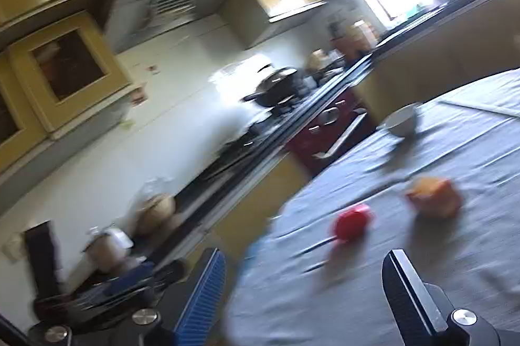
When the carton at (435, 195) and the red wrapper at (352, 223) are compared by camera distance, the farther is the red wrapper.
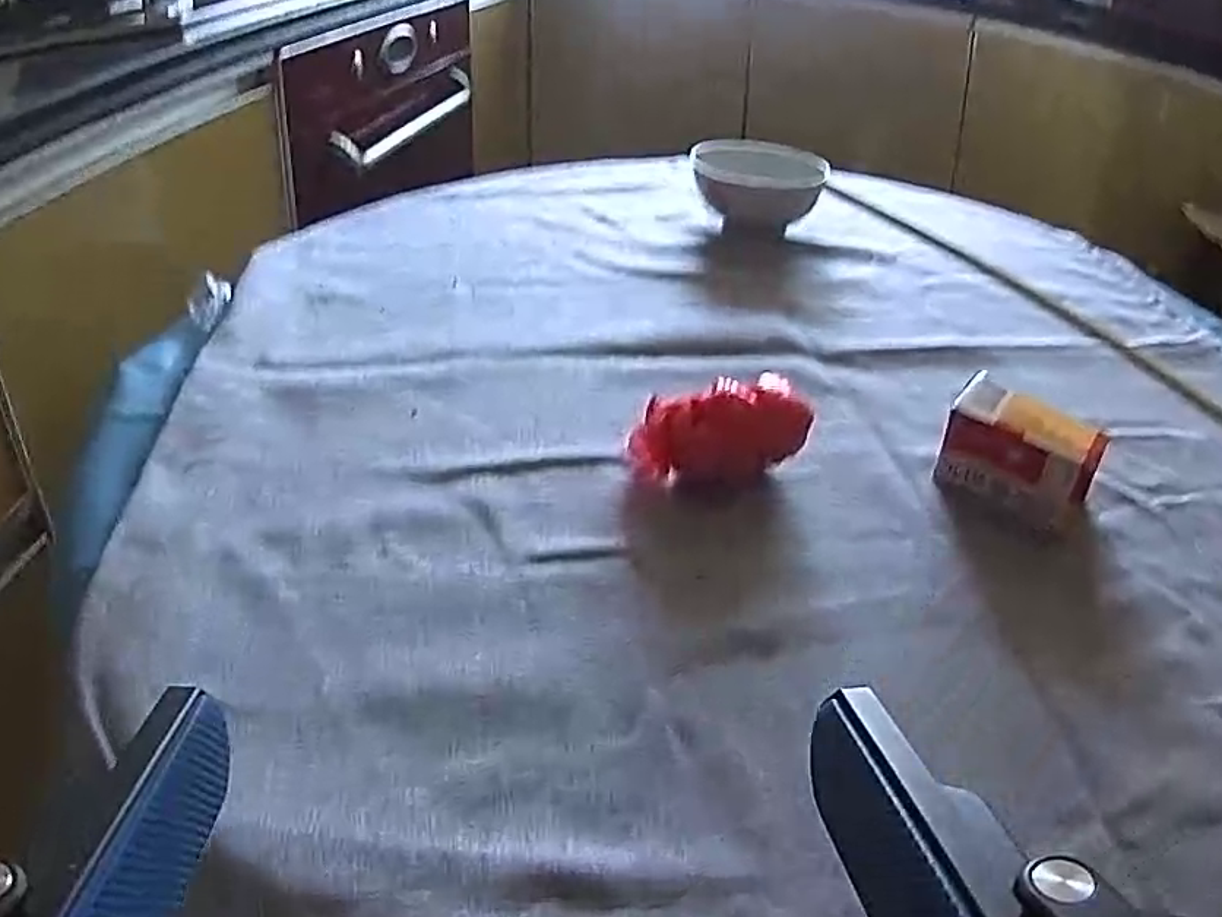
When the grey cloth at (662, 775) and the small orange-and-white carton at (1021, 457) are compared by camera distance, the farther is the small orange-and-white carton.
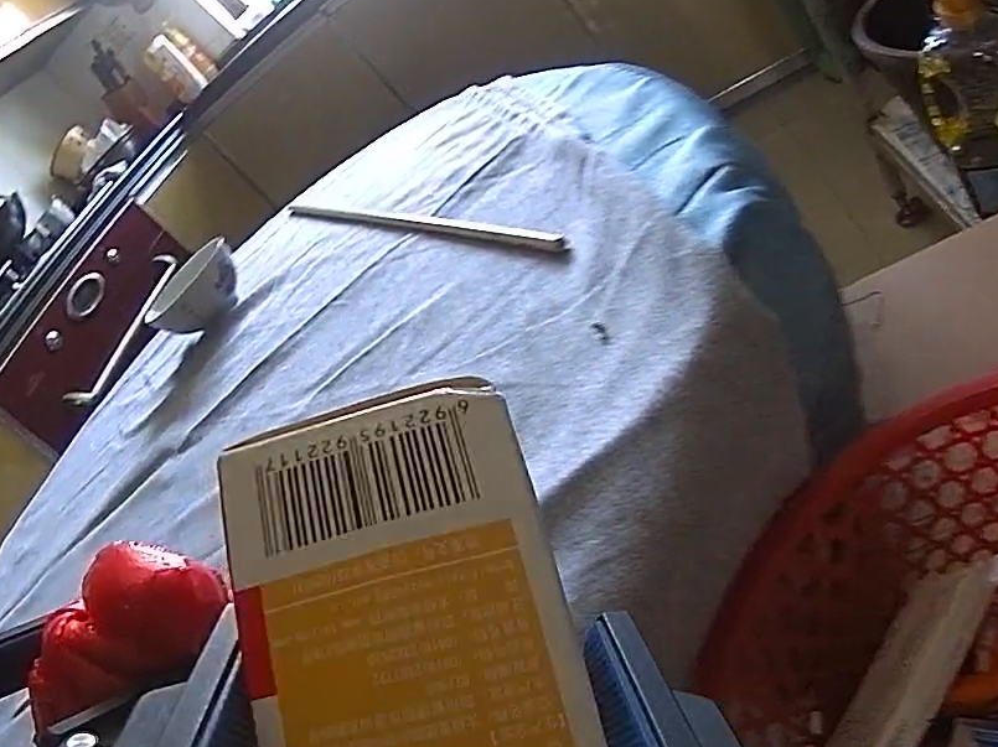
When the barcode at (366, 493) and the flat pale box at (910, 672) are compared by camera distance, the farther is the flat pale box.
